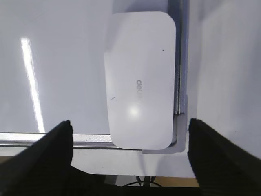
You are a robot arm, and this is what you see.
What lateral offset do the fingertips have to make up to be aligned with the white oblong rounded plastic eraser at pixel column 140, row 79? 1.1 cm to the right
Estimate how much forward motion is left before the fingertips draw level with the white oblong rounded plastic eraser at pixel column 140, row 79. 6.6 cm
